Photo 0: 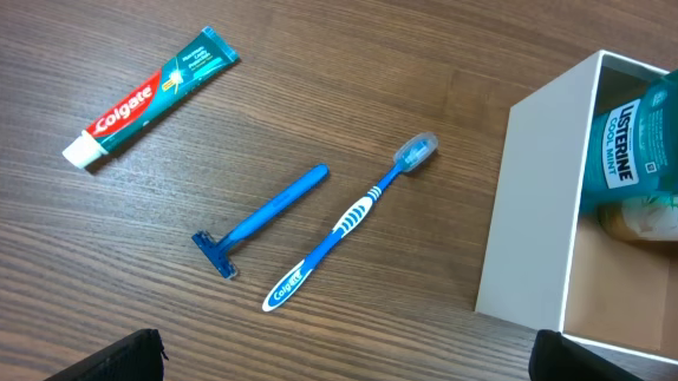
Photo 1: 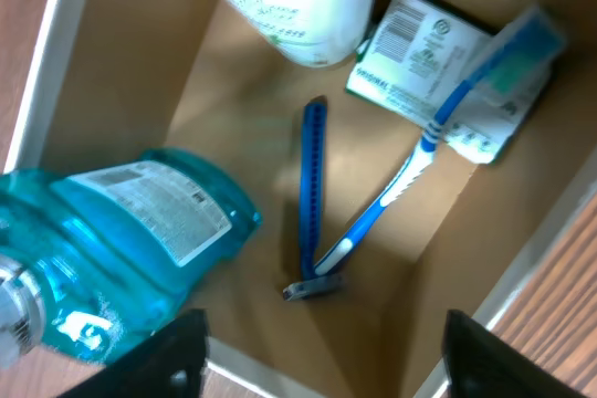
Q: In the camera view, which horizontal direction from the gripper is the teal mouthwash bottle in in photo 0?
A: right
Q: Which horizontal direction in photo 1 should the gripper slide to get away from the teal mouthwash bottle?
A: right
